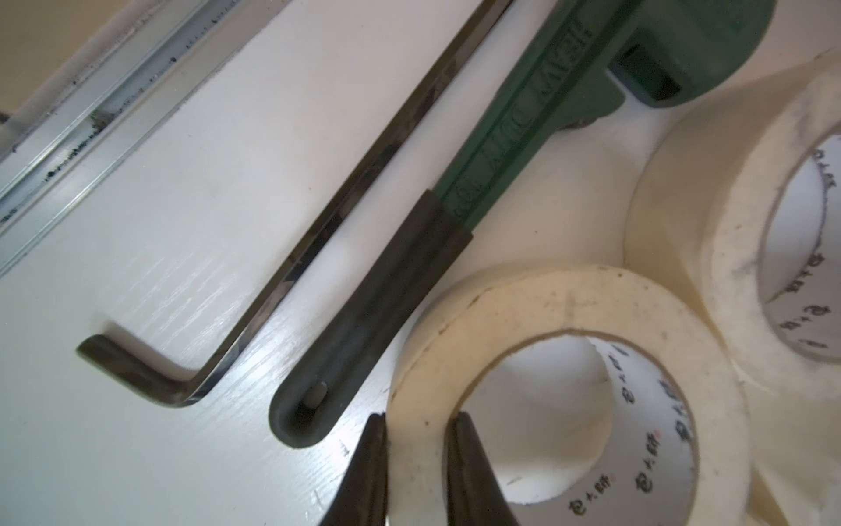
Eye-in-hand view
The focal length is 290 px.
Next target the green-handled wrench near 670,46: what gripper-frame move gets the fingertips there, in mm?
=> Right: 80 millimetres, up: 103 millimetres and forward: 50 millimetres
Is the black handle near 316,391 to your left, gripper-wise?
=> Yep
